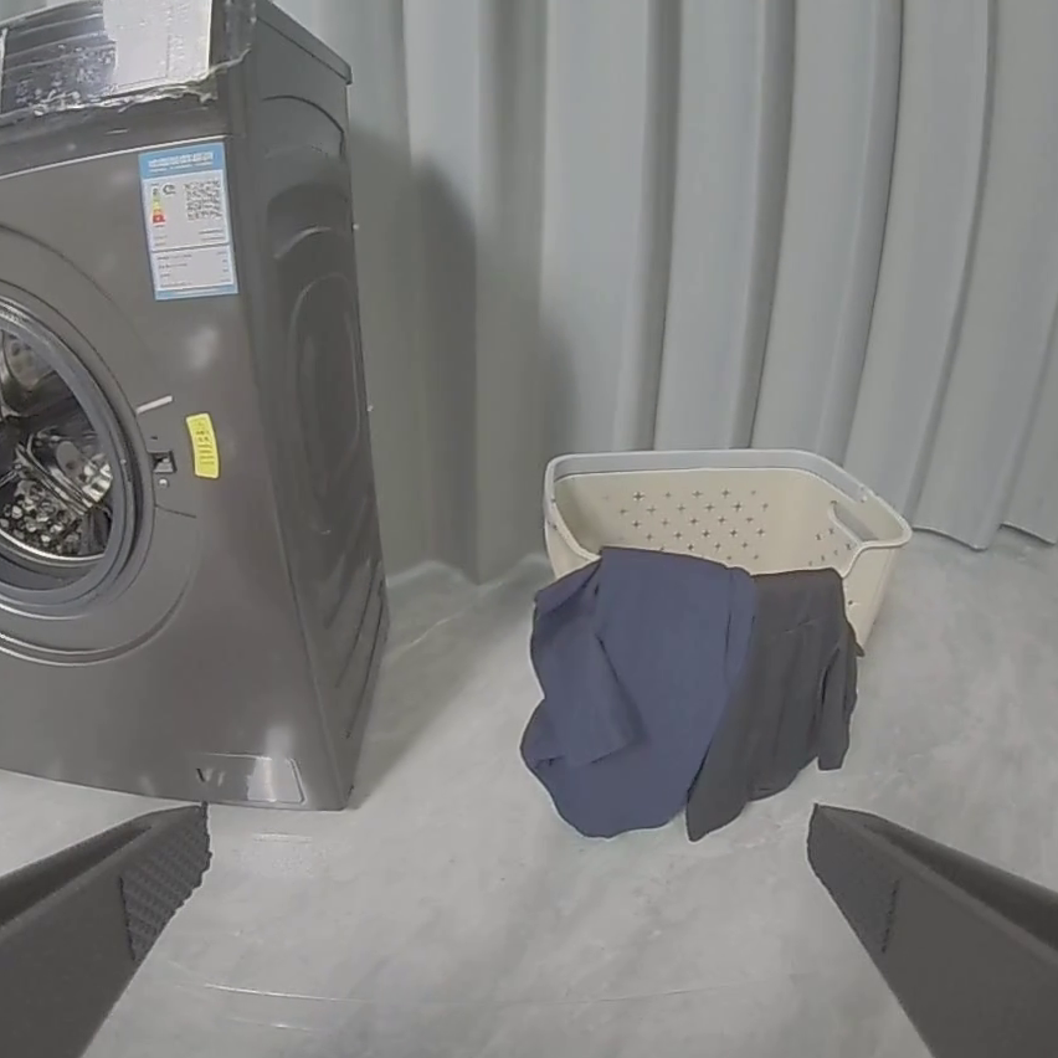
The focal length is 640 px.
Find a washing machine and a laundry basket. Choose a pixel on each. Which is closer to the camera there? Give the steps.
Washing machine: at (296, 359), depth ≈ 55.8 cm
Laundry basket: at (693, 471), depth ≈ 81.1 cm
Comparison: 55.8 < 81.1
Closer: washing machine
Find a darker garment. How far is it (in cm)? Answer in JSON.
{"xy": [789, 677], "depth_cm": 60.1}
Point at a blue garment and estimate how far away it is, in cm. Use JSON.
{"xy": [630, 669], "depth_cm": 57.6}
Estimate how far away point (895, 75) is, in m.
0.816
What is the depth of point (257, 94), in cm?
43.0
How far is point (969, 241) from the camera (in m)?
0.901
